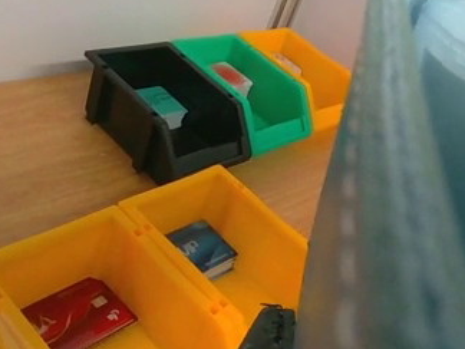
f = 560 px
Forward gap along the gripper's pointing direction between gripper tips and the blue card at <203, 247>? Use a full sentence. The approach depth from the fingertips to the blue card at <203, 247> is about 35.6 cm.
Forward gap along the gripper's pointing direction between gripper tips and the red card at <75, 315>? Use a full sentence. The approach depth from the fingertips to the red card at <75, 315> is about 25.5 cm.
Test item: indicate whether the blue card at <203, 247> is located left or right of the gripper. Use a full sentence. Relative to the gripper, the blue card at <203, 247> is on the left.
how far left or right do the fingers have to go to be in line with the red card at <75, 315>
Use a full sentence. The side-to-side move that centers the gripper on the red card at <75, 315> is 17.8 cm to the left.
